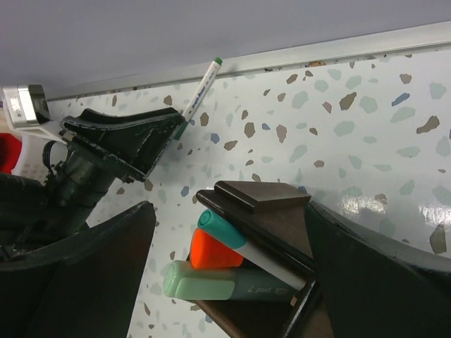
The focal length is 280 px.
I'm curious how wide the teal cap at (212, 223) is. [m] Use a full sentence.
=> Side to side, the width of the teal cap at (212, 223) is about 0.011 metres.
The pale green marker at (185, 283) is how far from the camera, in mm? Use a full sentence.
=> The pale green marker at (185, 283) is at a depth of 166 millimetres.
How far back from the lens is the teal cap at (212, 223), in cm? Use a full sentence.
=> Seen from the camera, the teal cap at (212, 223) lies at a depth of 15.2 centimetres.
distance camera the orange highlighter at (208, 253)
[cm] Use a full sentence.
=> The z-distance from the camera to the orange highlighter at (208, 253) is 16.9 centimetres.
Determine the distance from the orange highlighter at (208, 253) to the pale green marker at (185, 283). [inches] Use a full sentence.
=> The pale green marker at (185, 283) lies at a distance from the orange highlighter at (208, 253) of about 0.9 inches.
